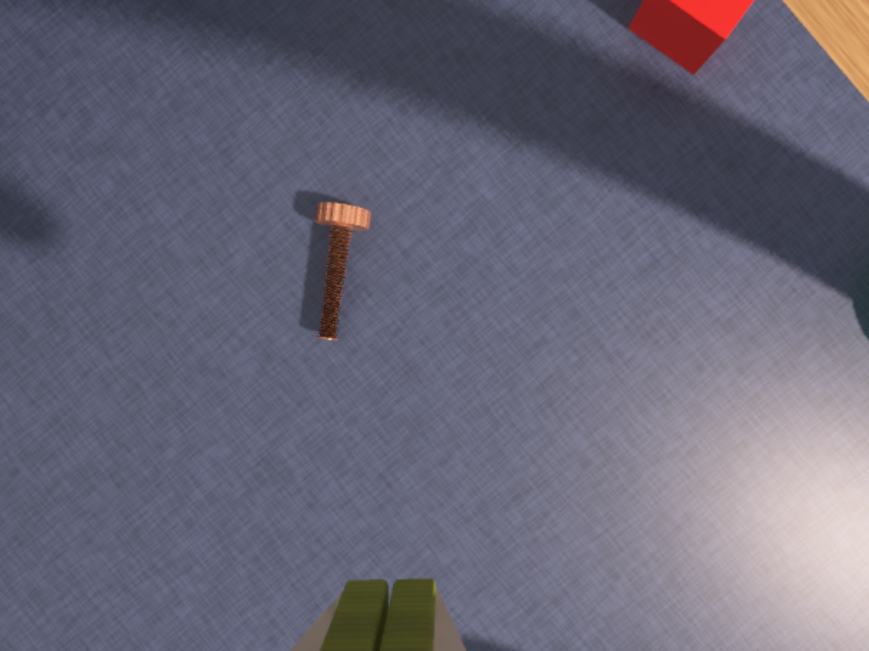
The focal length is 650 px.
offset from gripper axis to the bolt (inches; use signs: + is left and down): (1.8, -4.1)
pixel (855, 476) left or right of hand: right
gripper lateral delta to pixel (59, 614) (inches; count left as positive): 8.1
